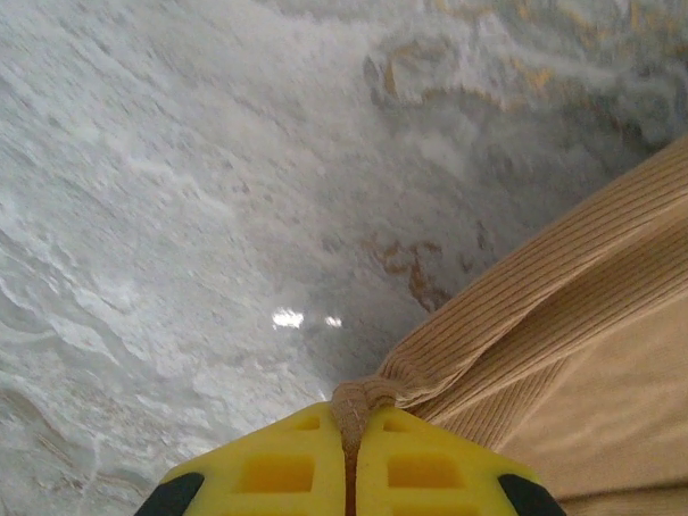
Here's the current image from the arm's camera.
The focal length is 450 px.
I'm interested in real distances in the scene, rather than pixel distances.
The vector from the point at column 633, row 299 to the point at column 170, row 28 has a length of 160 mm.
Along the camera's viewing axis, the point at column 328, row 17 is 135 mm out.
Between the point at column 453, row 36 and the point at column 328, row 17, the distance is 38 mm.
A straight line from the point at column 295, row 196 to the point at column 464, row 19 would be 75 mm long.
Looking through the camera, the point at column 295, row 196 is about 155 mm away.
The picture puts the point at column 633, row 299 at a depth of 123 mm.
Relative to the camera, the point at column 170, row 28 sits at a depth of 140 mm.
